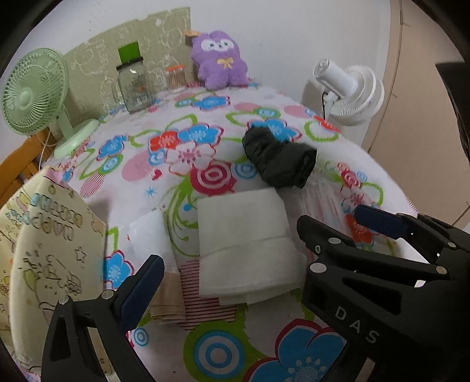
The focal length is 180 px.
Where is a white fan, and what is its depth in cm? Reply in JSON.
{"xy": [354, 92], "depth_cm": 44.6}
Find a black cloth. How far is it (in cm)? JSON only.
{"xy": [286, 163], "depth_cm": 14.6}
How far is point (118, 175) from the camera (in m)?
0.21
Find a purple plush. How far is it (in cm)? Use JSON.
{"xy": [216, 53], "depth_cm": 33.6}
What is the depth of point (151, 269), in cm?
9.1
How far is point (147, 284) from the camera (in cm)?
8.4
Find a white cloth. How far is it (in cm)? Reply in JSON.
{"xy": [250, 257], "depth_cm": 11.5}
